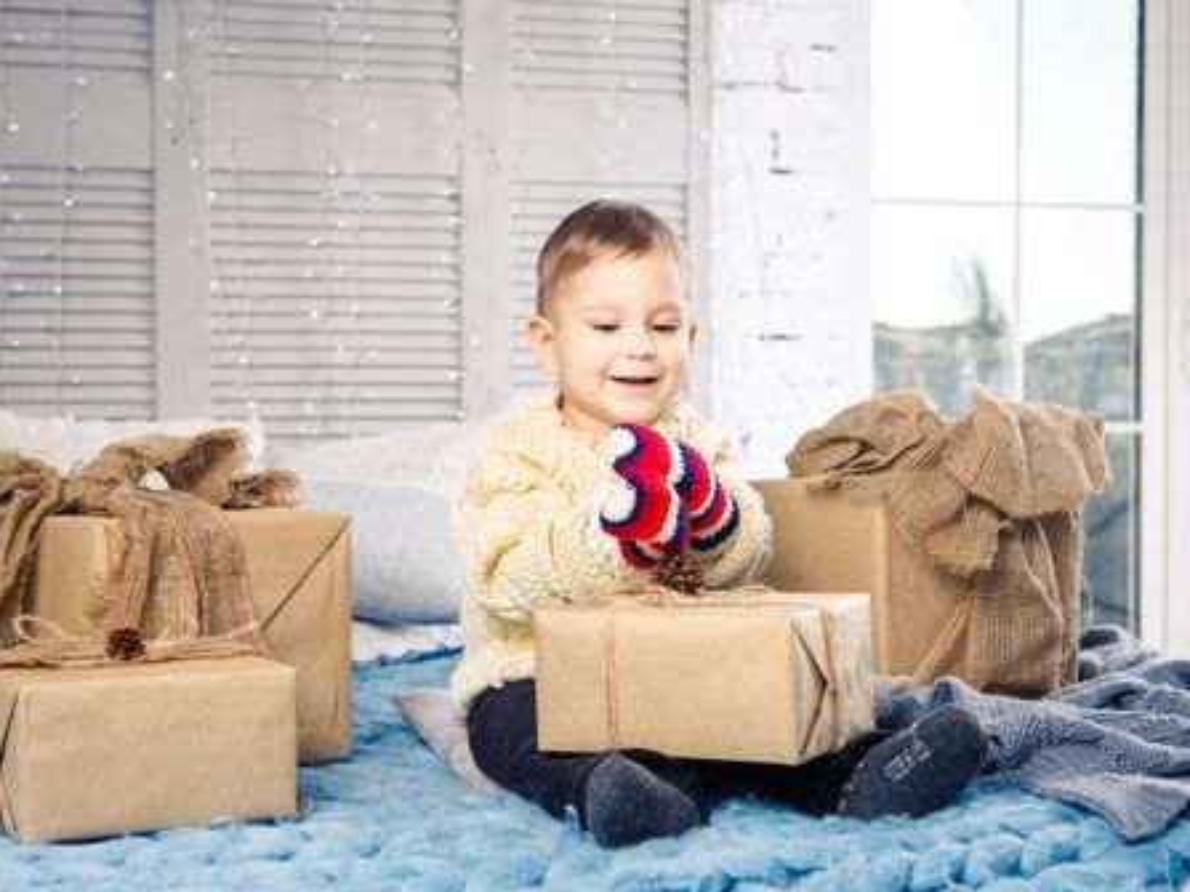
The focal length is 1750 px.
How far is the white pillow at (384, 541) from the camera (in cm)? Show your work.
Opposite edges: (303, 500), (451, 500)
Real size ~ 20.6 cm
Apparent size = 451 - 303 = 148 px
Depth = focal length * real size / apparent size = 1750 * 20.6 / 148 = 243.6 cm
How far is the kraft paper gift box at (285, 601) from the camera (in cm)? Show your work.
Opposite edges: (28, 609), (351, 609)
Real size ~ 31.8 cm
Apparent size = 351 - 28 = 323 px
Depth = focal length * real size / apparent size = 1750 * 31.8 / 323 = 172.3 cm
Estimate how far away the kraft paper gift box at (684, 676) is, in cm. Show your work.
Opposite edges: (534, 676), (874, 676)
Real size ~ 27.7 cm
Apparent size = 874 - 534 = 340 px
Depth = focal length * real size / apparent size = 1750 * 27.7 / 340 = 142.6 cm
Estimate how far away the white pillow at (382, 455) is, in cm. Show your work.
Opposite edges: (273, 462), (478, 443)
Real size ~ 32.0 cm
Apparent size = sqrt((478 - 273)**2 + (462 - 443)**2) = 206 px
Depth = focal length * real size / apparent size = 1750 * 32.0 / 206 = 271.8 cm
